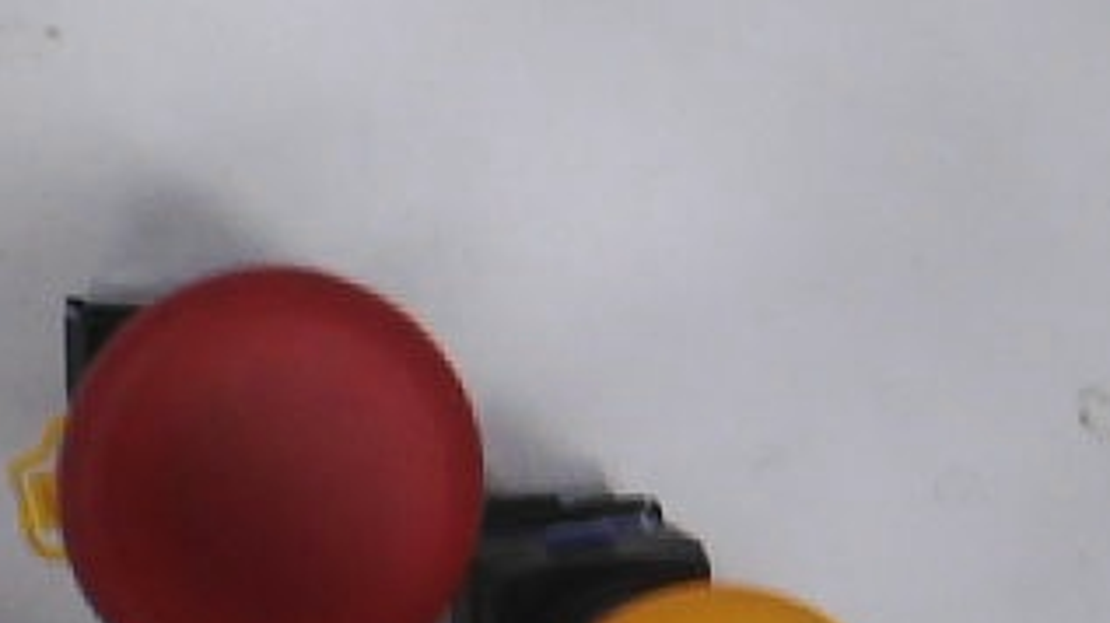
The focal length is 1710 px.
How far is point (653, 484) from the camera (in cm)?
23.5
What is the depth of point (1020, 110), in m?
0.23
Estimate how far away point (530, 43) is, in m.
0.22
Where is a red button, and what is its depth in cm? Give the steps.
Position in the image: (271, 470)
Opposite edges: (61, 483), (481, 483)
Size in pixels = 481 - 61 = 420 px
Actual size ≈ 3.7 cm
Distance = focal length · actual size / size in pixels = 1710 · 3.7 / 420 = 15.1 cm
